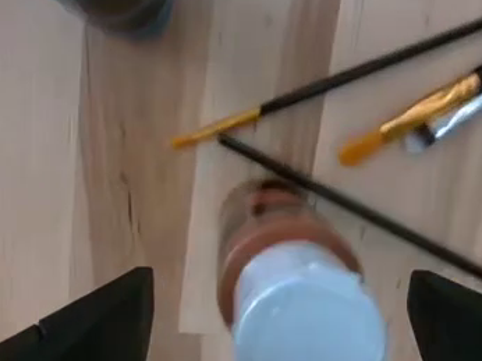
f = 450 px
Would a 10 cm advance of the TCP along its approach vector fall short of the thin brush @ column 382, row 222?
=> no
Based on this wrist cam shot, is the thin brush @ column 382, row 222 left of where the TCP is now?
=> no
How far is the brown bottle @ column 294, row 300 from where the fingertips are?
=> 3.2 cm
